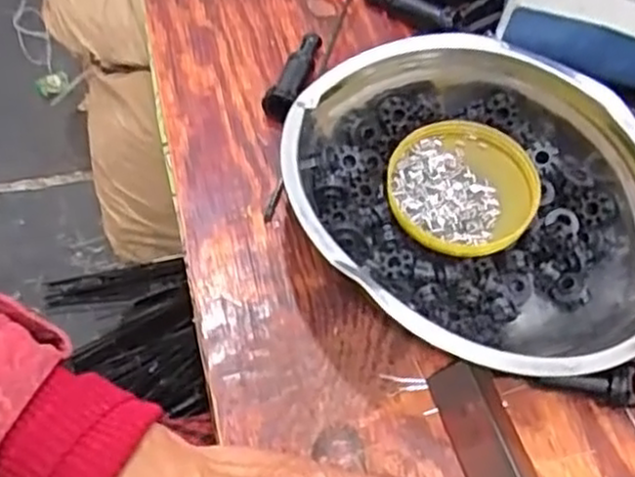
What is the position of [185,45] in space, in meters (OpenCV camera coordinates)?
(-0.087, -0.126, 0.493)

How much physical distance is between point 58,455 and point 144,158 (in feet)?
2.662

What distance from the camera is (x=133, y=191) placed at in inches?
45.58

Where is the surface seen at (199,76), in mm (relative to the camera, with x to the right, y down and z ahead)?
(-76, -104, 485)

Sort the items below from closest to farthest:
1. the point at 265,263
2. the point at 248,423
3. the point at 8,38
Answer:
the point at 248,423
the point at 265,263
the point at 8,38

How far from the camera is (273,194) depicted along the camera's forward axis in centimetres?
44.5

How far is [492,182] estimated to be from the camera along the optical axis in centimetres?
43.5

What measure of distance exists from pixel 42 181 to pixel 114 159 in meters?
0.276

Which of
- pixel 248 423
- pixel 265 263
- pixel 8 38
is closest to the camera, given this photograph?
pixel 248 423

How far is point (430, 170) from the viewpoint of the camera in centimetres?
43.4

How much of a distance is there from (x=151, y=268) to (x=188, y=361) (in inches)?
7.90

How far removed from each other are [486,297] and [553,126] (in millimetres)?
128

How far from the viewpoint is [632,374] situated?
15.77 inches

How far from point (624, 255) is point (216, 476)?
0.262 m

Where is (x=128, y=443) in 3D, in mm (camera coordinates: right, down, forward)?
(-83, 90, 330)

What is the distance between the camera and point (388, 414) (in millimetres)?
391

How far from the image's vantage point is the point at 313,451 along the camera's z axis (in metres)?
0.377

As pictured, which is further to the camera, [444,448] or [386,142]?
[386,142]

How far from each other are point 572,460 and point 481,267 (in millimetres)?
112

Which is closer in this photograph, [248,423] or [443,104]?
[248,423]

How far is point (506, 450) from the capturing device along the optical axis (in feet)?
1.226

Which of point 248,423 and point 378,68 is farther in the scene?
point 378,68

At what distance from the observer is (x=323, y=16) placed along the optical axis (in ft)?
1.717
